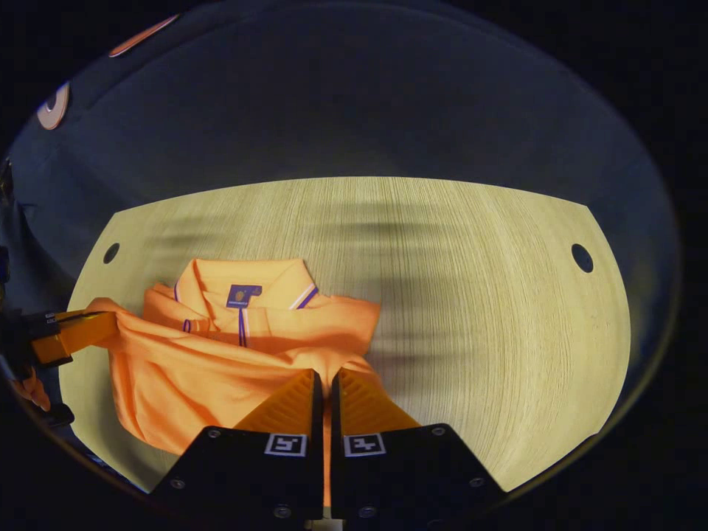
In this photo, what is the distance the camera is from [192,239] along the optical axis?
279 mm

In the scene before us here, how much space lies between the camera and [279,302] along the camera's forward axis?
21.3 cm

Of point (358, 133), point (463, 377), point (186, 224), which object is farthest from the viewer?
point (186, 224)

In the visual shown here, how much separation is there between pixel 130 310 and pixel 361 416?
339 millimetres

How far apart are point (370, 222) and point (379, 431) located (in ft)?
0.816

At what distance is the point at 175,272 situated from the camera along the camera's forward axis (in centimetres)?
24.9

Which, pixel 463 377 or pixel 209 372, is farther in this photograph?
pixel 463 377

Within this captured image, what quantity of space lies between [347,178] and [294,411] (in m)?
0.333

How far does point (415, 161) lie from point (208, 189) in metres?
0.340

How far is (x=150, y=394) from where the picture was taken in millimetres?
142

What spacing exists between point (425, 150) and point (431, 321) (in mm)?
241

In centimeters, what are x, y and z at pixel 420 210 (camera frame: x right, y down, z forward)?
(8.8, -8.1, 29.4)

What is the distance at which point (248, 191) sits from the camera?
32.8 centimetres

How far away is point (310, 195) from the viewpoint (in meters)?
0.314

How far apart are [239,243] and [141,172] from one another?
27.7 centimetres

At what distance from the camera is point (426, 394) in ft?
0.570

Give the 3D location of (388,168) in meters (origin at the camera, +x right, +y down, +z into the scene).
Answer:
(0.053, -0.157, 0.313)

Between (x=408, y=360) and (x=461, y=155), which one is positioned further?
(x=461, y=155)

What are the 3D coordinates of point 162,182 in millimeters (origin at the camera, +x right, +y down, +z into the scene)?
(-336, -177, 297)

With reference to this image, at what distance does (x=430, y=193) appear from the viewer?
1.024 feet

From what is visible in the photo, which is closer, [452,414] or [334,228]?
[452,414]

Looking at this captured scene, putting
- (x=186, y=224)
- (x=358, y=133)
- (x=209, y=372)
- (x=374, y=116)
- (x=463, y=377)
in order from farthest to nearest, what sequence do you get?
(x=186, y=224), (x=358, y=133), (x=374, y=116), (x=463, y=377), (x=209, y=372)

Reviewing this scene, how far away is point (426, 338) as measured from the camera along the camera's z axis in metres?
0.204
